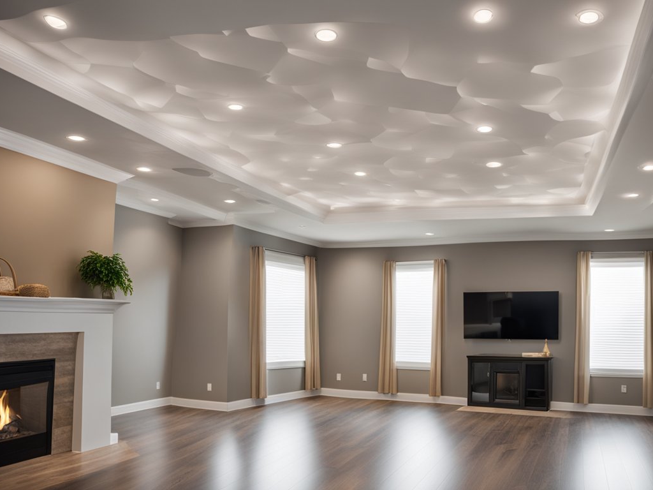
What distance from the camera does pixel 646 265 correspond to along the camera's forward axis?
8.26 meters

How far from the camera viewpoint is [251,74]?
3925 mm

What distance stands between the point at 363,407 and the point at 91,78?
6235 millimetres

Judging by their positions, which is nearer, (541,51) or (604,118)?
(541,51)

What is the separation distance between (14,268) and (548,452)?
16.8ft

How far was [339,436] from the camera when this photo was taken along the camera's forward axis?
21.2 ft

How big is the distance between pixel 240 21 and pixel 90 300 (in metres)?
3.45

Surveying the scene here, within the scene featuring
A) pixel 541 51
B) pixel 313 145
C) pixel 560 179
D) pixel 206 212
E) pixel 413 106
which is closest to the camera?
pixel 541 51

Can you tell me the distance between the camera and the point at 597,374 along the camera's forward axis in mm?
8373

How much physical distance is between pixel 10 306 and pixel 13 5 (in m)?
2.79

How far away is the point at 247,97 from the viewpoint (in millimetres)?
4341

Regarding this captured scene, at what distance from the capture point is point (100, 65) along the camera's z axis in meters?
3.89

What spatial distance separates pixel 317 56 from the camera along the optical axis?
3.65 metres

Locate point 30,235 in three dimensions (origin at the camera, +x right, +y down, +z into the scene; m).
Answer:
(-2.51, -0.08, 5.15)

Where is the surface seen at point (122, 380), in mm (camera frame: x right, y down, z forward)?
(-2572, 1710, 7557)

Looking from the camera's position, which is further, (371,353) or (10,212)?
(371,353)

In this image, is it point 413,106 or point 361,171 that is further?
point 361,171

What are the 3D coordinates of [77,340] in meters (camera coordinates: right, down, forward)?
(-2.28, 0.88, 5.52)

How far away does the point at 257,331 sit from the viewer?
8642 mm

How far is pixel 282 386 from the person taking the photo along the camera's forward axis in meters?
9.22

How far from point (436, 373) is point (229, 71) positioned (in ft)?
21.9

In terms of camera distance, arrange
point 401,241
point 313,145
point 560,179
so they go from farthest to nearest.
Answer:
point 401,241
point 560,179
point 313,145

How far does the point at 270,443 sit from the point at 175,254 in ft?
11.6
